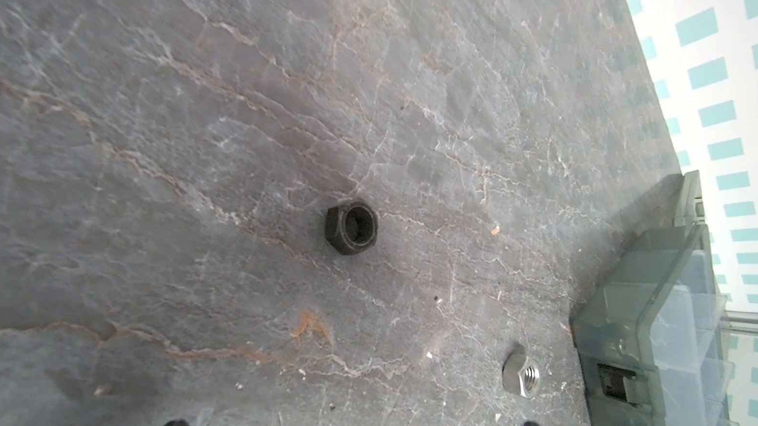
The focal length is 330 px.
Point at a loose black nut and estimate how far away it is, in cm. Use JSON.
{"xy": [351, 228], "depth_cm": 14.3}
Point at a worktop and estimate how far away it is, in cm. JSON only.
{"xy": [130, 126], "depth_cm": 10.5}
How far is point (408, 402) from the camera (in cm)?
16.7
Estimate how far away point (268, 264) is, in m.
0.128
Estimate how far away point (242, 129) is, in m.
0.124
